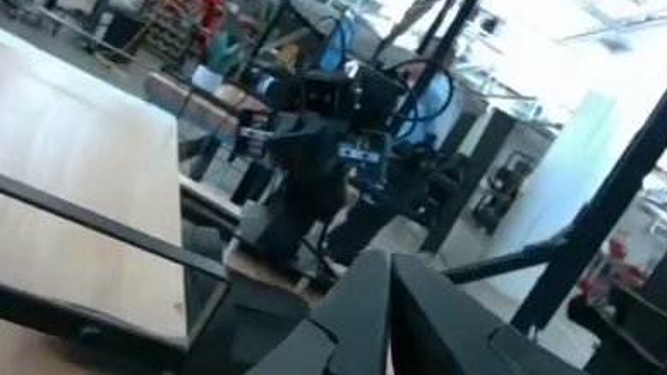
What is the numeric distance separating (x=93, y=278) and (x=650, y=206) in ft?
13.75

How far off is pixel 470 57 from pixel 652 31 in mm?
1182

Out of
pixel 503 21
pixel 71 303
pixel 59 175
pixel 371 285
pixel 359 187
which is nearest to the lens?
pixel 371 285

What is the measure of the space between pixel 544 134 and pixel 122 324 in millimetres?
4266

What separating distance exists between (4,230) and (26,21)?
4.33 m

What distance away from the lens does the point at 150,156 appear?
1.383ft

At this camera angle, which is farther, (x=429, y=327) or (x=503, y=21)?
(x=503, y=21)

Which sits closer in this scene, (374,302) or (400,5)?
(374,302)

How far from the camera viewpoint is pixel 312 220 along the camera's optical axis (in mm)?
769

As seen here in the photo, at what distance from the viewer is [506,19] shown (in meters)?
3.98

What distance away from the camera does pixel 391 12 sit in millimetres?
4160

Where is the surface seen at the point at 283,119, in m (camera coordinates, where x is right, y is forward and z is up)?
(-0.059, 0.672, 0.083)

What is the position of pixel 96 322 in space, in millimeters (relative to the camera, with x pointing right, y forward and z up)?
(-86, 203, -49)

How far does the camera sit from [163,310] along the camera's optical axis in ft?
0.76

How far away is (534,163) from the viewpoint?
4132mm

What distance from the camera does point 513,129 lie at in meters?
4.08

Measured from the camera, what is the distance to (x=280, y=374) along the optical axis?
0.06 meters

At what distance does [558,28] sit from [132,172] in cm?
417.2

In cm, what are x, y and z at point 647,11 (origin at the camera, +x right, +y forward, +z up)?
(195.7, 338.0, 110.1)

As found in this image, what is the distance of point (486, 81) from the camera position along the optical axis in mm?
4070

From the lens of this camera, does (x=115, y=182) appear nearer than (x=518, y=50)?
Yes

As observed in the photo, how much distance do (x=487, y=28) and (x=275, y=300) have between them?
3.81 meters

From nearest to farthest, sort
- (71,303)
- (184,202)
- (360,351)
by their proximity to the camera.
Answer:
(360,351) → (71,303) → (184,202)
